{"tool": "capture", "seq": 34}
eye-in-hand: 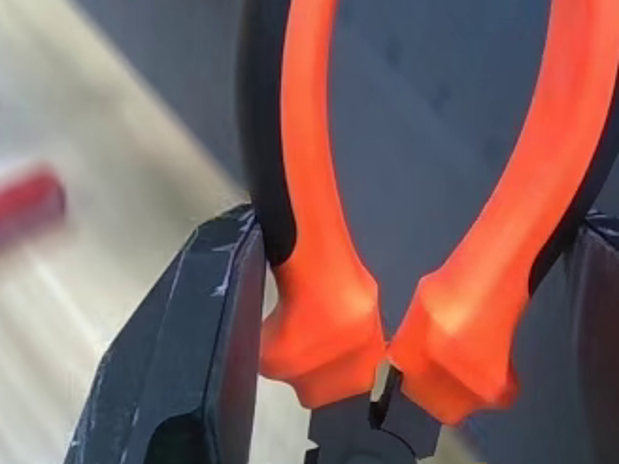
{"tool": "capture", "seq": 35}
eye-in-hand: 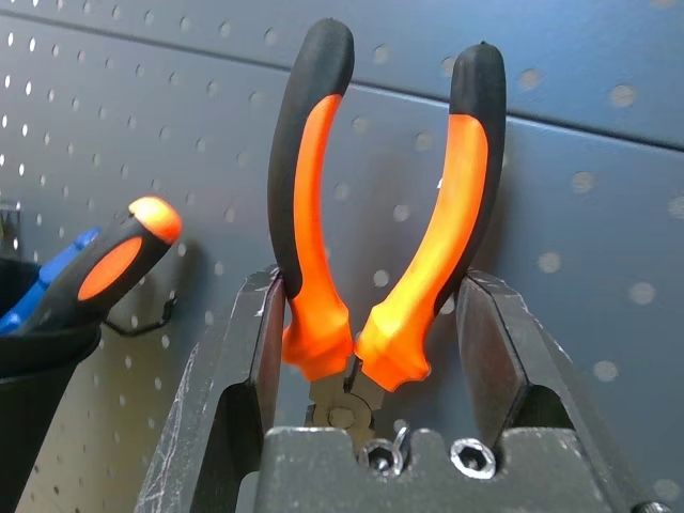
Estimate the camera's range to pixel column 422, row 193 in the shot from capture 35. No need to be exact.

15cm

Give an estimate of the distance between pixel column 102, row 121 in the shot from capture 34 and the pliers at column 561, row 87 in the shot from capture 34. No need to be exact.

32cm

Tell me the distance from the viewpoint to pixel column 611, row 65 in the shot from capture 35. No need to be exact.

12cm

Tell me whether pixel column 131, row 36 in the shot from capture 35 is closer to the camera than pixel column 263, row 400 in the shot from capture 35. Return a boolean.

false

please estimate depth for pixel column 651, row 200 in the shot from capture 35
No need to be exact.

12cm

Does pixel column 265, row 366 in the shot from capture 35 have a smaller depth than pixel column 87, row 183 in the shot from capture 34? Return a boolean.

true

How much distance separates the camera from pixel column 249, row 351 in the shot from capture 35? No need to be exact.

10cm

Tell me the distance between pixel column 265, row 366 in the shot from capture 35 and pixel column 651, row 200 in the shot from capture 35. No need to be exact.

12cm

